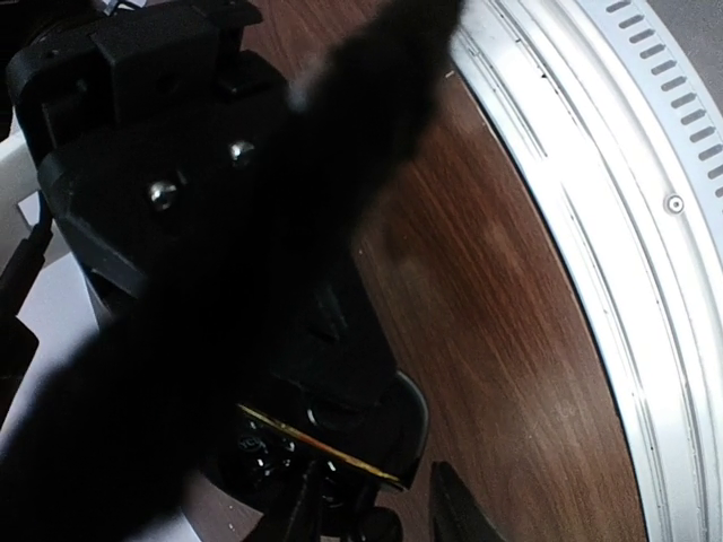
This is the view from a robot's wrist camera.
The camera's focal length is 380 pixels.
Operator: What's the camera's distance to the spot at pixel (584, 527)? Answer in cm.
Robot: 21 centimetres
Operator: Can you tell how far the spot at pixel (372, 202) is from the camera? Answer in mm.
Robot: 256 millimetres
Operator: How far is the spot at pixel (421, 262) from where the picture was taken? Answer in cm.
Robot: 25 centimetres
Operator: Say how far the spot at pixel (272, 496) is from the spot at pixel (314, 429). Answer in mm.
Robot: 32 millimetres
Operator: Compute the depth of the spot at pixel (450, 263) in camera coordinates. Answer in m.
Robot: 0.24 metres
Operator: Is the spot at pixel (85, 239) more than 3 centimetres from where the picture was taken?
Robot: Yep
